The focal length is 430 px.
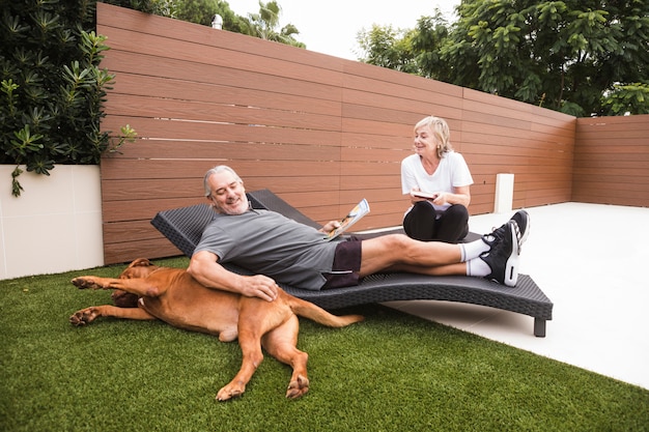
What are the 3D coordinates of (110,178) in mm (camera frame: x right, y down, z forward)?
(-1635, -285, 3268)

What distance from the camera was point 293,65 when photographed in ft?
14.6

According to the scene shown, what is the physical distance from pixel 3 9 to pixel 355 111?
11.3ft

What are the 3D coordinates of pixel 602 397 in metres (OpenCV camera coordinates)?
(0.98, 0.64, 1.50)

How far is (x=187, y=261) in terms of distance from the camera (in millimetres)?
3512

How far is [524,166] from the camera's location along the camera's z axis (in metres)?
8.25

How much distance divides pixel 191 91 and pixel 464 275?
2.73m

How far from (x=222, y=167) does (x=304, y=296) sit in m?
0.80

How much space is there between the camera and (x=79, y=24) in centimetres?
300

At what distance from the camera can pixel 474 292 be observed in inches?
80.6

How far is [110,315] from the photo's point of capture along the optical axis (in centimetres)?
205

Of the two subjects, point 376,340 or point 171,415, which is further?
point 376,340

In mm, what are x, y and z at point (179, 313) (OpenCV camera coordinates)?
(-665, 448, 1968)

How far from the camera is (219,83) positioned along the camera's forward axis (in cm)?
384

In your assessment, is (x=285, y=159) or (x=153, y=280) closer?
(x=153, y=280)

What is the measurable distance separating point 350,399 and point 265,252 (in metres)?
0.93

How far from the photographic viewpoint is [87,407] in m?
1.37

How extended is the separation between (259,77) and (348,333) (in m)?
2.93

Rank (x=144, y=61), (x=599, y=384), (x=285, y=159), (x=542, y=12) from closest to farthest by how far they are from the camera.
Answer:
(x=599, y=384) → (x=144, y=61) → (x=285, y=159) → (x=542, y=12)

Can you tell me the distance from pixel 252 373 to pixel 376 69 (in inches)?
182

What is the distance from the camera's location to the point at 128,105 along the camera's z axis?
332 centimetres

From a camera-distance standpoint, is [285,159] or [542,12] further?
[542,12]

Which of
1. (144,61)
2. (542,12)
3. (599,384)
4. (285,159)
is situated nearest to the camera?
(599,384)
